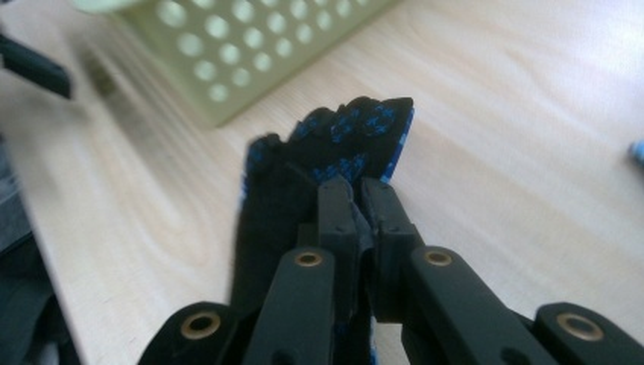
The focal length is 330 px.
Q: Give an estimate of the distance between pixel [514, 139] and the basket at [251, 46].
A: 139 mm
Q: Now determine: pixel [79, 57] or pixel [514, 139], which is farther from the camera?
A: pixel [79, 57]
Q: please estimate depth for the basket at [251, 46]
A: 170 mm
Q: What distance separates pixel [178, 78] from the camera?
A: 157 mm
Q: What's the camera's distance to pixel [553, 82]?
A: 171 mm
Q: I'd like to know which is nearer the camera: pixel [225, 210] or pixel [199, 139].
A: pixel [225, 210]
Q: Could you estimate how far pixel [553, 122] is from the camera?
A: 159 mm
